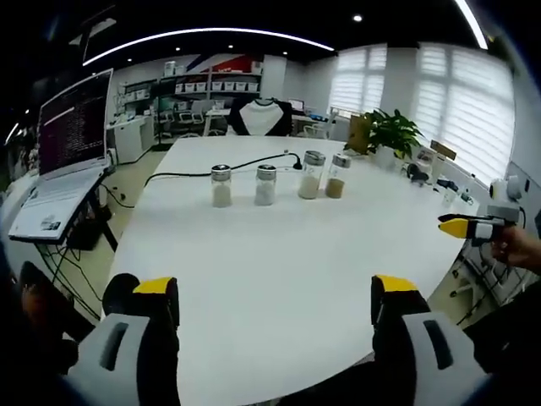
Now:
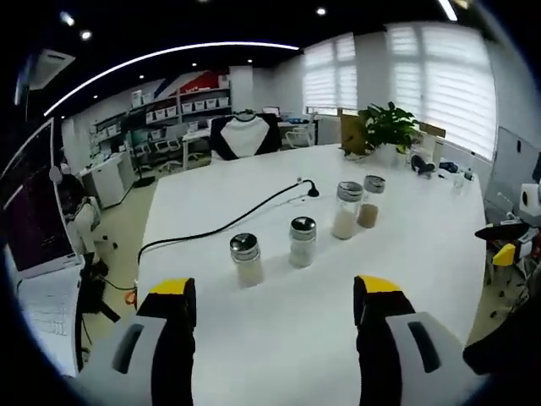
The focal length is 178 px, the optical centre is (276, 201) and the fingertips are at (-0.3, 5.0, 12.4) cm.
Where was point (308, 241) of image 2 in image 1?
[268, 182]
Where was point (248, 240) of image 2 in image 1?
[224, 167]
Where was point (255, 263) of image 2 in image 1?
[226, 187]
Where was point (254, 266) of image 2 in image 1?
[225, 189]
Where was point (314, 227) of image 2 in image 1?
[274, 171]
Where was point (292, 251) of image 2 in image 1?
[256, 191]
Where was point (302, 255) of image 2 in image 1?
[262, 194]
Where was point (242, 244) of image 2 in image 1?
[220, 169]
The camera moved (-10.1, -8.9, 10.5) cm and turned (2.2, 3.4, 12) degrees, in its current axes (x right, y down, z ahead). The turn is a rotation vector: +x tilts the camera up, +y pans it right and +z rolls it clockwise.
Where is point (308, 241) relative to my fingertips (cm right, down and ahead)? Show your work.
Match in image 1: (268, 182)
Lens distortion: small
Without the rotation = (268, 182) rotated by (-2.2, -3.4, -12) degrees = (254, 192)
Shift in x = 254 - 308 = -54 px
Pixels from centre = 254 - 276 = -22 px
Depth = (focal length × move right - pixels from centre × move ahead) / shift = (178 × (-10.1) - (-22) × 10.5) / (-54) = (-1797.8 - (-231)) / (-54) = -1566.8 / (-54) = 29.0 cm
Right of the camera ≈ 5.3 cm
Down from the camera ≈ 6.8 cm
From the fingertips = (right, down, depth) - fingertips = (5.3, 6.8, 29.0) - (-0.3, 5.0, 12.4) = (5.6, 1.8, 16.6) cm
Between the fingers? no
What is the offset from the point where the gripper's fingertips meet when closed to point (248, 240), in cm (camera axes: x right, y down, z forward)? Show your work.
Match in image 1: (224, 167)
Lens distortion: small
Without the rotation = (224, 167) rotated by (-2.2, -3.4, -12) degrees = (207, 186)
Shift in y = 186 - 240 = -54 px
Pixels from centre = 186 - 201 = -15 px
Depth = (focal length × move down - pixels from centre × move ahead) / shift = (178 × (-8.9) - (-15) × 10.5) / (-54) = (-1584.2 - (-157.5)) / (-54) = -1426.7 / (-54) = 26.4 cm
Right of the camera ≈ -4.3 cm
Down from the camera ≈ 6.0 cm
From the fingertips = (right, down, depth) - fingertips = (-4.3, 6.0, 26.4) - (-0.3, 5.0, 12.4) = (-4.0, 1.0, 14.0) cm
Between the fingers? no
